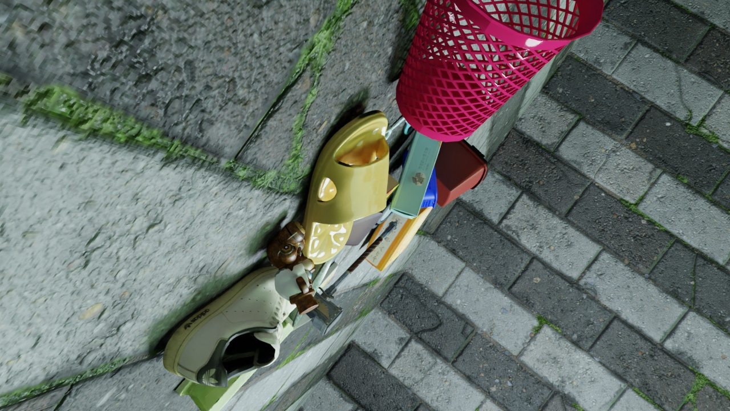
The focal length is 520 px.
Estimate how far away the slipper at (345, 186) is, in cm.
71.2
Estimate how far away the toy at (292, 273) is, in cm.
69.9
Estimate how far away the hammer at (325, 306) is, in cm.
109.0
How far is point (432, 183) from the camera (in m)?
1.02
